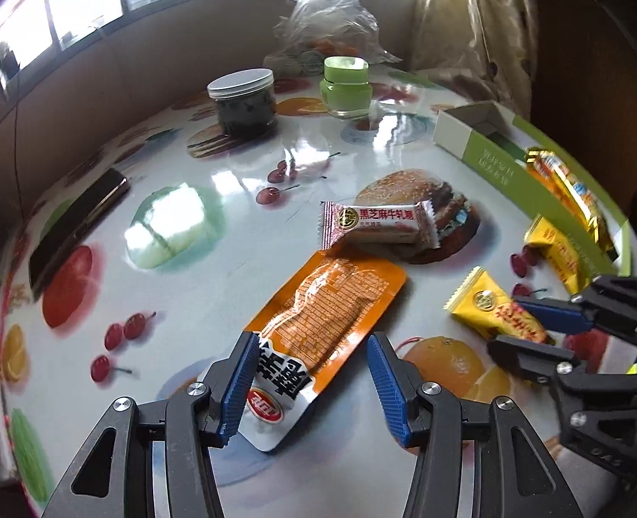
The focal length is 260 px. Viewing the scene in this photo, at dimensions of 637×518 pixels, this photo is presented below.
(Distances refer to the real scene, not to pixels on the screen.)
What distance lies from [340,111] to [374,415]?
0.279 metres

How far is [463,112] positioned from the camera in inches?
8.82

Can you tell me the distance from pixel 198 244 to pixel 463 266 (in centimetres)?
17.7

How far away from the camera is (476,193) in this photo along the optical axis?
190mm

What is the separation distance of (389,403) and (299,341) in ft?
0.184

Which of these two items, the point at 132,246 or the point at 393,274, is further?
the point at 132,246

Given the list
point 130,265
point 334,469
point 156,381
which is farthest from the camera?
point 130,265

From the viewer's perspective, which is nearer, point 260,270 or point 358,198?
point 260,270

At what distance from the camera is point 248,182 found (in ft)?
0.660

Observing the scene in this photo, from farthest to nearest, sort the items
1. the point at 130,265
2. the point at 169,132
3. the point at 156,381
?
the point at 169,132 → the point at 130,265 → the point at 156,381

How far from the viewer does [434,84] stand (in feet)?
1.146

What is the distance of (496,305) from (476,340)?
0.023 meters

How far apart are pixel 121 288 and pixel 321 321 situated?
0.145 metres

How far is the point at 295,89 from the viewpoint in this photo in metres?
0.326

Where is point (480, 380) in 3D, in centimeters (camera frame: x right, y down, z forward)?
(8.9, 6.4, 11.1)

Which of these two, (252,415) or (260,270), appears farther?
(260,270)

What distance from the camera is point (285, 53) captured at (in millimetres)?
339

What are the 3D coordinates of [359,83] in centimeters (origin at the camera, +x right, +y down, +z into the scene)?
(4.5, -18.6, 23.0)

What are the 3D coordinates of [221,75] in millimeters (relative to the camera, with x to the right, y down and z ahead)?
(-180, -355, 387)

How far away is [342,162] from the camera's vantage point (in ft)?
0.693

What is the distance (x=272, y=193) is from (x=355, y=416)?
0.159 metres

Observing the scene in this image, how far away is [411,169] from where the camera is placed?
205 millimetres

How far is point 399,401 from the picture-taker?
0.234 ft
